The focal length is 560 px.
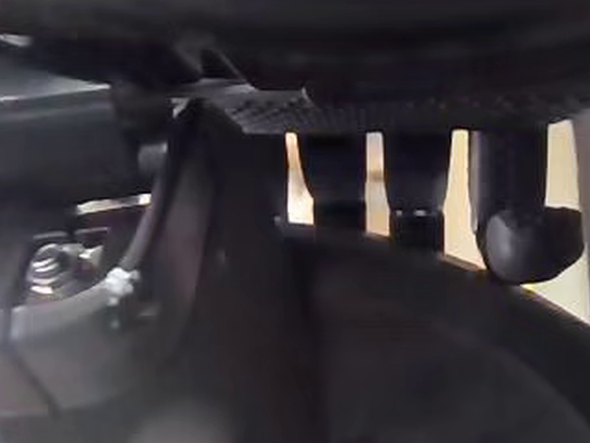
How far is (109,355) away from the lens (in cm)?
6.4

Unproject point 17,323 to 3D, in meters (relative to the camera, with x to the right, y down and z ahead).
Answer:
(-0.031, 0.012, 0.065)

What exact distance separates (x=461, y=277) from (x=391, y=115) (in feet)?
0.16

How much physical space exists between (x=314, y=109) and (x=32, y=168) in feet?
0.12

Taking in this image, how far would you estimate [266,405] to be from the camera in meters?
0.08

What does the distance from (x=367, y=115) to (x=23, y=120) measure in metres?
0.04

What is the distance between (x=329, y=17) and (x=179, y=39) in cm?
1.5

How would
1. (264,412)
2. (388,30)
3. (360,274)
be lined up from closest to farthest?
(388,30) → (264,412) → (360,274)

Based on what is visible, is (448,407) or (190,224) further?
(448,407)

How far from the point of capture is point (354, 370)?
0.333 feet

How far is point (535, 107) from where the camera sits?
7.6 centimetres

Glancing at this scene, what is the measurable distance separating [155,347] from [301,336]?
0.03 metres

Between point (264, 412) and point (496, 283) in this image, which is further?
point (496, 283)

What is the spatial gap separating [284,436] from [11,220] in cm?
5.0

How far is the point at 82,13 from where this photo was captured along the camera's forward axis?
0.05 meters

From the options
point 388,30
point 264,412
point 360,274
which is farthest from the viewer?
point 360,274

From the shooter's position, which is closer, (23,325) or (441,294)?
(23,325)

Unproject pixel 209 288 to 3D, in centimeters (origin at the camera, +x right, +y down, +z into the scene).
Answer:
(-1.1, 0.9, 7.3)

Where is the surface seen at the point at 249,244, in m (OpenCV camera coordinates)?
(-0.007, 0.004, 0.083)

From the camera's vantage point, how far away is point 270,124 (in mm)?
83

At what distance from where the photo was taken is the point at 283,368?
0.280 ft

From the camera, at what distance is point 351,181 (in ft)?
0.37

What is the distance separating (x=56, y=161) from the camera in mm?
71
